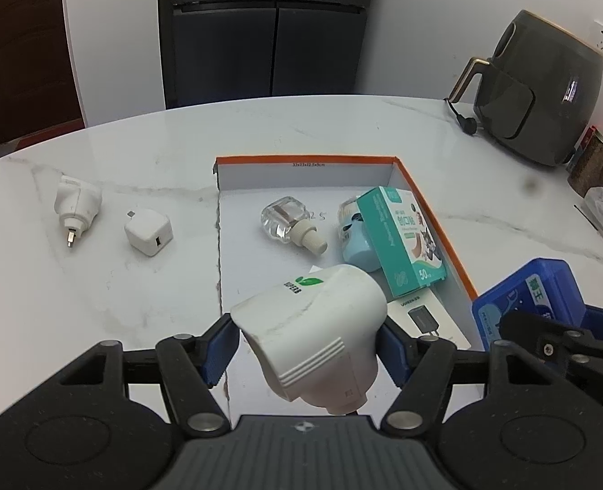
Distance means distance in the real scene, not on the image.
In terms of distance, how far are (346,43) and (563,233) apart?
3.996 feet

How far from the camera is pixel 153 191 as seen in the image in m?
0.398

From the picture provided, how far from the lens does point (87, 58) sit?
35.67 inches

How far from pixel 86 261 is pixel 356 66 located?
1438 millimetres

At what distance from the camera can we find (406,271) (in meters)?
0.282

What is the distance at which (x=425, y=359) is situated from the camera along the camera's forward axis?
0.087m

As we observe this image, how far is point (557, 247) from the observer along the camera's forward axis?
0.418 meters

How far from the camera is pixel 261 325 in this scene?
4.41 inches

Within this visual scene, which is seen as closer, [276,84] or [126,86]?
[126,86]

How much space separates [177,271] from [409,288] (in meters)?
0.222

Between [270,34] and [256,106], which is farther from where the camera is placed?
[270,34]

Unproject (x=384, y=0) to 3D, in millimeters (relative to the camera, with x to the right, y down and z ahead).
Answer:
(344, -1031, 1117)

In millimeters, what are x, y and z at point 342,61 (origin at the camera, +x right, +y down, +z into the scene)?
(181, -819, 1337)

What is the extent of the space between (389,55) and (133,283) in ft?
4.468

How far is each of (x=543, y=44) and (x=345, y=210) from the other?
1.778ft

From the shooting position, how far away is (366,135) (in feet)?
1.777

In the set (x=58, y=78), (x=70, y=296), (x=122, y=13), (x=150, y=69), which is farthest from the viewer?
(x=58, y=78)

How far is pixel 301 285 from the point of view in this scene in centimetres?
12.9

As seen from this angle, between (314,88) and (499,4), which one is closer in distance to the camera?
(499,4)

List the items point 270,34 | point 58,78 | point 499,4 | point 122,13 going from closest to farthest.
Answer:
1. point 499,4
2. point 122,13
3. point 270,34
4. point 58,78

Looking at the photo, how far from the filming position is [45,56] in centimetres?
136.4

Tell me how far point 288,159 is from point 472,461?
14.76 inches

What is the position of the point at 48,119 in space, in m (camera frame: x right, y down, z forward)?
(-1.705, -0.841, 1.682)
